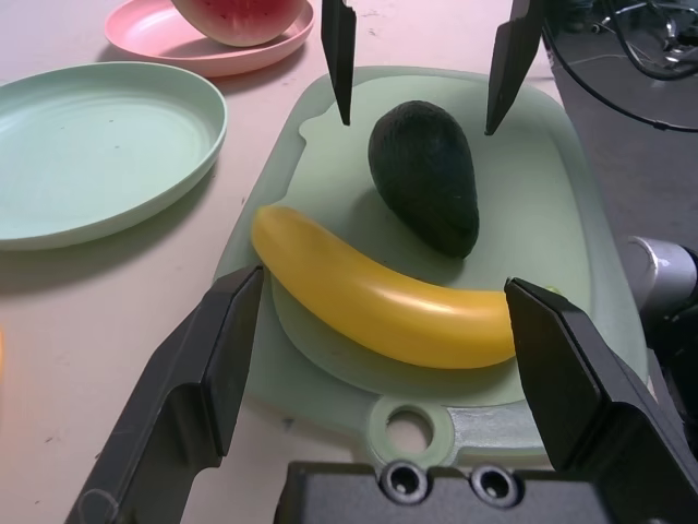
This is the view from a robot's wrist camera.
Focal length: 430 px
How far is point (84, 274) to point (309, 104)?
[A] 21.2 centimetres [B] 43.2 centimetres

[A] 21.2 centimetres

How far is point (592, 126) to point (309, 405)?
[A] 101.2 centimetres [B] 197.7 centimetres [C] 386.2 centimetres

[B] 197.7 centimetres

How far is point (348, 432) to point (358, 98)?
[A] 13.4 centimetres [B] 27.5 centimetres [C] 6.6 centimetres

[B] 27.5 centimetres

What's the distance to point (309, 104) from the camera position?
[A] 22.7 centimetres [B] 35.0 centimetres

[B] 35.0 centimetres

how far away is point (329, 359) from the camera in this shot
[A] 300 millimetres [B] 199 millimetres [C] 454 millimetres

[B] 199 millimetres

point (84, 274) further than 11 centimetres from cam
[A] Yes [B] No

[A] Yes

